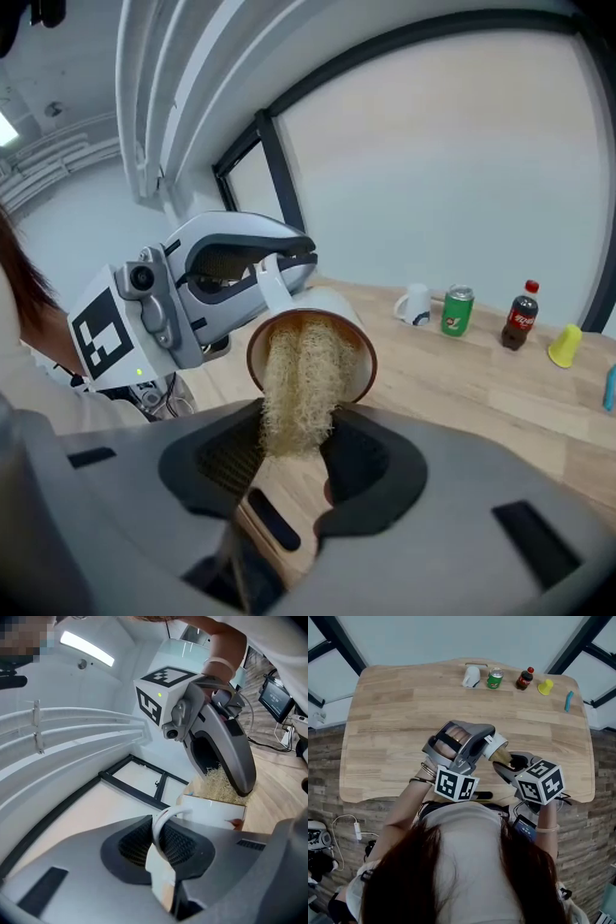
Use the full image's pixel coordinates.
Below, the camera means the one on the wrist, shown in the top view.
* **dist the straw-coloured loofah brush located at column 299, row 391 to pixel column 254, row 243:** 9.7 cm
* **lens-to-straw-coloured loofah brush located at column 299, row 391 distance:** 9.7 cm
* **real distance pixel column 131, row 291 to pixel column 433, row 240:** 97.0 cm
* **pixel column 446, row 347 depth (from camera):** 35.9 cm
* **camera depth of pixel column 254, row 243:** 11.6 cm
